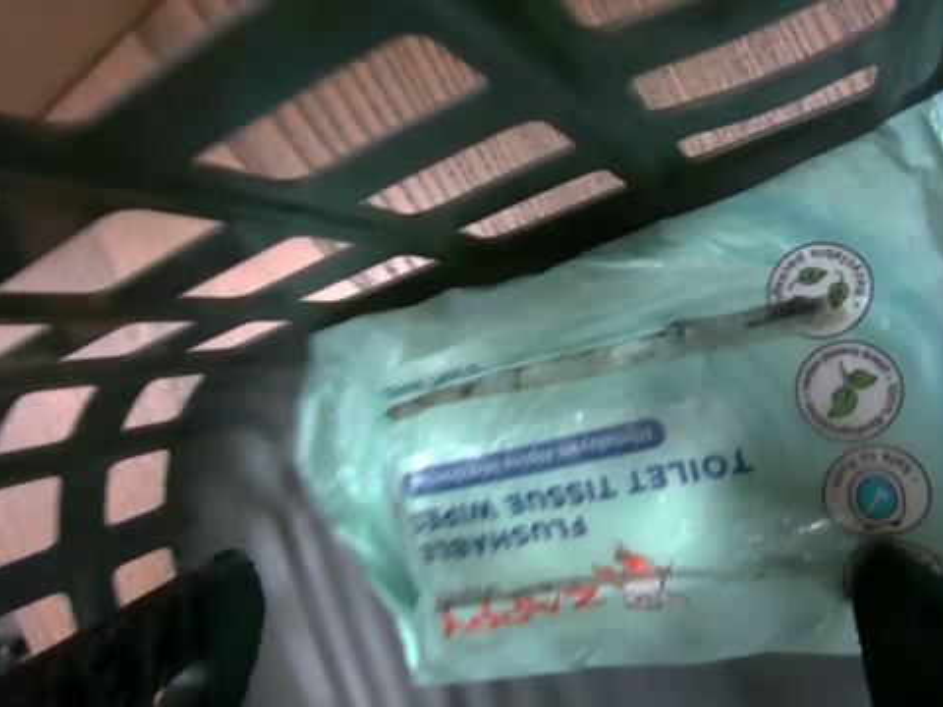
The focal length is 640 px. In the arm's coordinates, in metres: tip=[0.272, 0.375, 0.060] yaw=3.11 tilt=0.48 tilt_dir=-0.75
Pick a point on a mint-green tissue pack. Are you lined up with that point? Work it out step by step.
Mint-green tissue pack: pixel (619, 438)
Where the gripper would land: (585, 543)
Gap right in the picture: about 0.005 m
Gap up in the picture: about 0.019 m
Picture right, in the arm's axes = (cos(yaw), sin(yaw)) = (cos(3.11), sin(3.11)) = (-1.000, 0.032)
Picture up, in the arm's axes = (-sin(yaw), cos(yaw)) = (-0.032, -1.000)
Move = gap right * picture right + gap up * picture up = 0.005 * (-1.000, 0.032) + 0.019 * (-0.032, -1.000) = (-0.006, -0.019) m
New position = tip + move = (0.272, 0.375) + (-0.006, -0.019) = (0.266, 0.356) m
Length of the move = sqrt((-0.006)^2 + (-0.019)^2) = 0.01992 m
Lined up (within 0.02 m)? 0.01992 < 0.02, so yes
